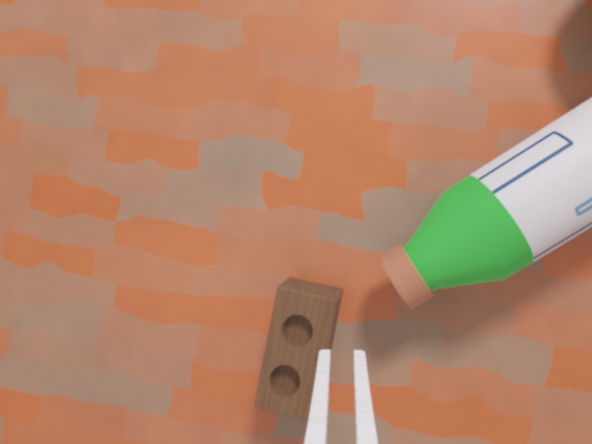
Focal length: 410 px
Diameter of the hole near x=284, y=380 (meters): 0.016
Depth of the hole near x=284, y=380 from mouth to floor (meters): 0.007
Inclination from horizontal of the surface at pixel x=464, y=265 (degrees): 30
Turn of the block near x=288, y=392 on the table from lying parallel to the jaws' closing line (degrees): 79
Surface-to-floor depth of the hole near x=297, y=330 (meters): 0.006
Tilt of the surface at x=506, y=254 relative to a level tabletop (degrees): 25
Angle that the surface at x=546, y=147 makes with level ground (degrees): 47
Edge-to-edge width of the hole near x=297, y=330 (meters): 0.016
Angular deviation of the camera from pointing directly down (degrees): 13
